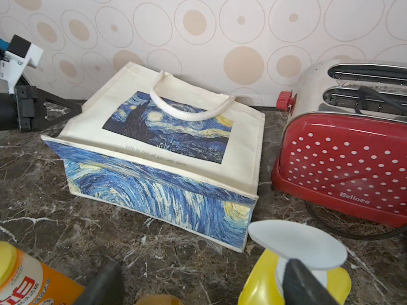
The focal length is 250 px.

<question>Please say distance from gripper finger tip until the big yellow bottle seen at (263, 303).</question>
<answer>13.3 cm</answer>
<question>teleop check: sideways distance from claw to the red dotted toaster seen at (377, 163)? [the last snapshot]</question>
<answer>23.9 cm to the right</answer>
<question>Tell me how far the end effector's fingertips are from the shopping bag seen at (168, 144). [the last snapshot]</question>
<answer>35.5 cm</answer>
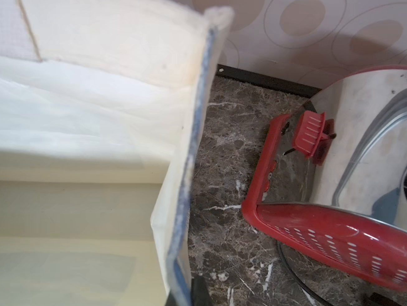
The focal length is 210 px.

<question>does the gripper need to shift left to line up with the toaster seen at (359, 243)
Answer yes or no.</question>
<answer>no</answer>
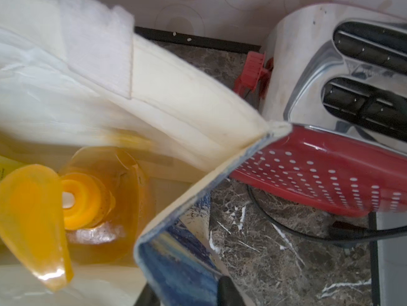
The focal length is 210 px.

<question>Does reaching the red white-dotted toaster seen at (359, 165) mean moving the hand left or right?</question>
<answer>right</answer>
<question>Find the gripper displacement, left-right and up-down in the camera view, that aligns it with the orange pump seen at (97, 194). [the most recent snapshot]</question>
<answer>6.2 cm to the left and 1.2 cm up</answer>
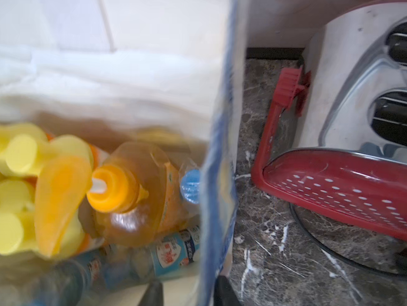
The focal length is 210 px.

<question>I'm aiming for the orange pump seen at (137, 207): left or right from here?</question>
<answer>left</answer>
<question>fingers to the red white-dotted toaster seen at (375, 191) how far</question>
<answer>18.1 cm</answer>
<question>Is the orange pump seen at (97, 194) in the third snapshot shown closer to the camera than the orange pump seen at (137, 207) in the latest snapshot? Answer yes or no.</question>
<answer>yes</answer>
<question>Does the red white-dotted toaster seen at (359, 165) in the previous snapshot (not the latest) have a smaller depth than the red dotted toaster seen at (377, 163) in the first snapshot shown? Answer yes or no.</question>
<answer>yes</answer>
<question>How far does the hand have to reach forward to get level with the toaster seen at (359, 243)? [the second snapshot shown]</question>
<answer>6.8 cm</answer>
